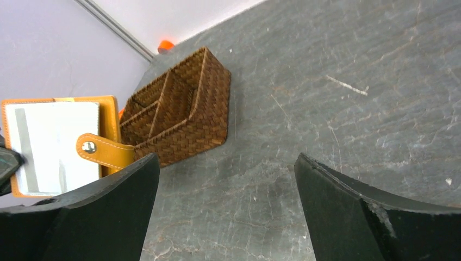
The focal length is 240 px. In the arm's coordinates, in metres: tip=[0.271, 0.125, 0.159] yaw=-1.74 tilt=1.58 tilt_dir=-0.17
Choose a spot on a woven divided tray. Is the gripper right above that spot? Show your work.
Woven divided tray: pixel (180, 103)
Spot straight below the gripper: (314, 221)
Offset right in the image ≈ -0.212 m
Offset up in the image ≈ 0.278 m
Image right, in the arm's axes = (cos(yaw), sin(yaw)) = (cos(-1.74), sin(-1.74)) = (-0.168, -0.986)
Image up, in the arm's axes = (-sin(yaw), cos(yaw)) = (0.986, -0.168)
Move = offset right · image right + offset up · image up = -0.212 · (-0.168, -0.986) + 0.278 · (0.986, -0.168) = (0.310, 0.162) m
New position = tip + move = (0.271, 0.125) + (0.310, 0.162) = (0.581, 0.287) m
Length of the move = √(0.310² + 0.162²) = 0.350 m
Lined up (within 0.02 m)? 0.350 ≥ 0.02, so no
